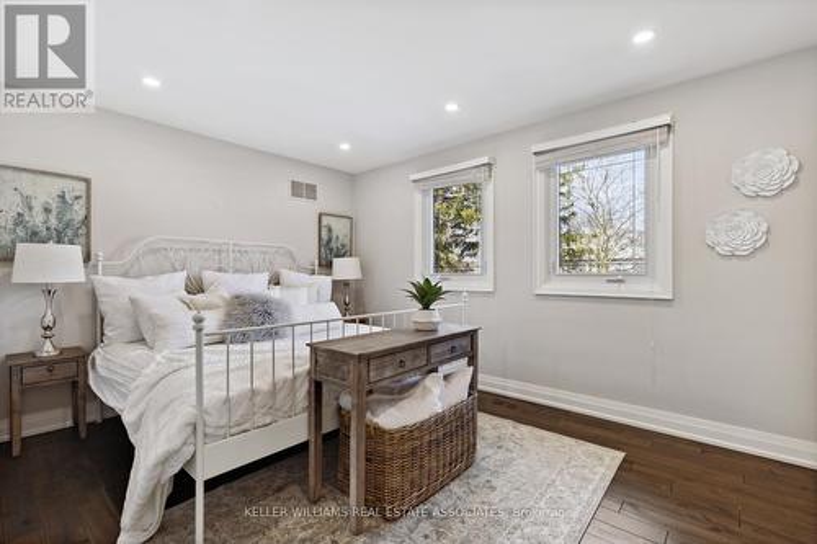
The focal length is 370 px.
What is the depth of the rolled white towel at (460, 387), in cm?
219.1
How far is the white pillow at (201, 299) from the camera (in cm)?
276.6
